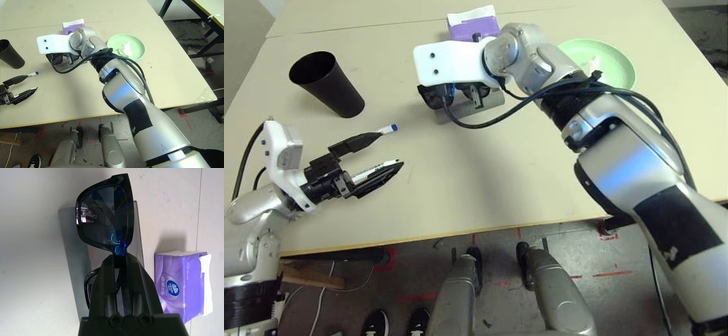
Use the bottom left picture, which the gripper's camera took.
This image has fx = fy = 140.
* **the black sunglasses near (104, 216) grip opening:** 5.4 centimetres.
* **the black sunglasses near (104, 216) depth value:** 12.5 centimetres.
